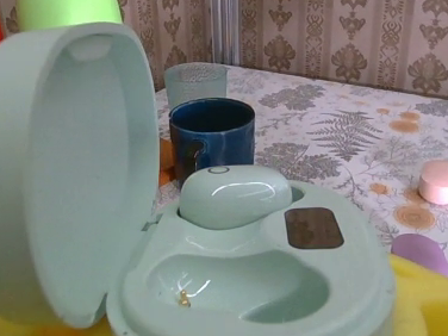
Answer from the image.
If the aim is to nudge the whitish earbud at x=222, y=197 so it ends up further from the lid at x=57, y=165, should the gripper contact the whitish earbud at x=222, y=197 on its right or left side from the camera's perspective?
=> left
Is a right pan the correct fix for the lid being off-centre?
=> no
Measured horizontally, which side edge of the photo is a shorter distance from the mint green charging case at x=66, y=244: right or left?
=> left
